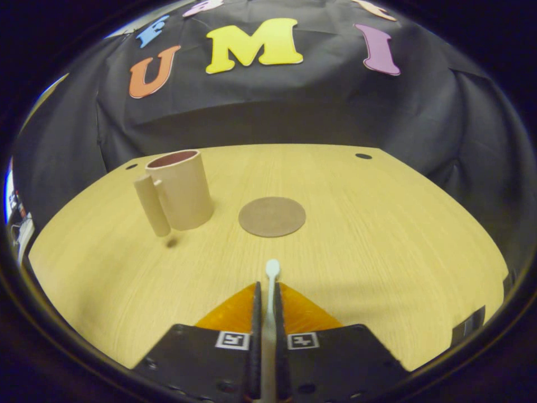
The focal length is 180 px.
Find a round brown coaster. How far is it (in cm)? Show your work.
Pixel: (271, 216)
Edge pixels: (238, 217), (306, 217)
Size in pixels = 306 − 238 = 68 px
True size ≈ 9.3 cm
Depth = focal length × true size / size in pixels = 180 × 9.3 / 68 = 24.6 cm
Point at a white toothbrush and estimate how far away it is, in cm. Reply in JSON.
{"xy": [272, 275], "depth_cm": 15.6}
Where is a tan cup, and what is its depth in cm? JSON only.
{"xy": [181, 190], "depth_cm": 18.8}
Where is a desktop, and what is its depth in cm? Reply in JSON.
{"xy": [359, 235], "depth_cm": 20.4}
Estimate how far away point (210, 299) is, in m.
0.139
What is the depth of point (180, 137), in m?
0.602
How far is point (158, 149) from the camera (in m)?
0.628
